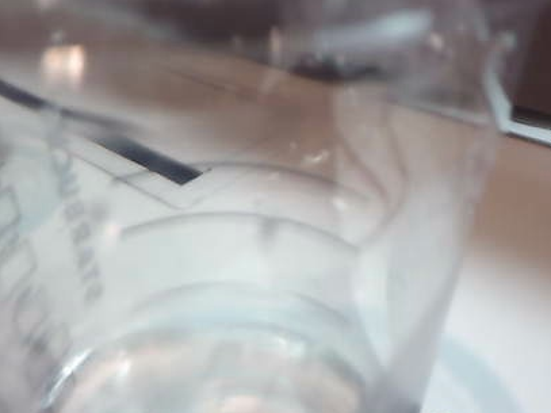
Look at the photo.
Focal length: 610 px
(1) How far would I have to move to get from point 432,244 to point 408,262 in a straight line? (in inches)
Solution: 0.6 inches.
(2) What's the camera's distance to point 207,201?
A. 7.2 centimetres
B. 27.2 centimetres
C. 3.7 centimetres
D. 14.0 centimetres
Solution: B
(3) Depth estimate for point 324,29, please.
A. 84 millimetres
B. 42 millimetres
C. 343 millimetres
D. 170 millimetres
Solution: C
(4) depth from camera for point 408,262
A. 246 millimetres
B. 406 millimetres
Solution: A
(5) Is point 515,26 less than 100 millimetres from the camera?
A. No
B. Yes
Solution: A
